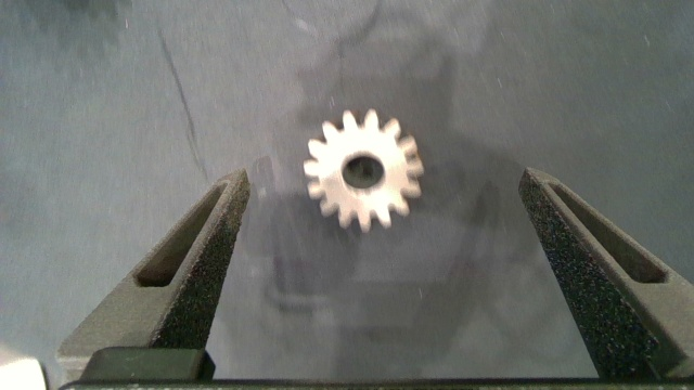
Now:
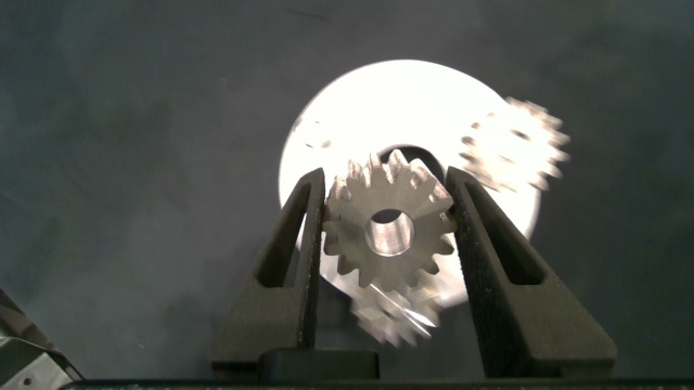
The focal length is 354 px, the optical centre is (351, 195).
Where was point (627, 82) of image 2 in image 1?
out of view
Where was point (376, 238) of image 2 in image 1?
moved
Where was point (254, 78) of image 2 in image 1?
out of view
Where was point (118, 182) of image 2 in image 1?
out of view
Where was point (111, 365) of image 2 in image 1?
out of view
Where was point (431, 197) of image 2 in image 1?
moved
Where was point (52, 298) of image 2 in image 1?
out of view
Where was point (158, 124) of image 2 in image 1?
out of view
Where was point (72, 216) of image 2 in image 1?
out of view
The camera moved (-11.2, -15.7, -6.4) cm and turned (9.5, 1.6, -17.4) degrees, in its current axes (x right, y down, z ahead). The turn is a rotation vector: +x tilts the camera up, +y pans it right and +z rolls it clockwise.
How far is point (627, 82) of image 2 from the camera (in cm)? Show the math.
Match in image 1: out of view, so can't triangulate
Depth by eye ≈ 18.2 cm
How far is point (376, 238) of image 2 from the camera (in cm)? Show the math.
Match in image 1: it moved, so can't triangulate
Depth by eye ≈ 11.3 cm
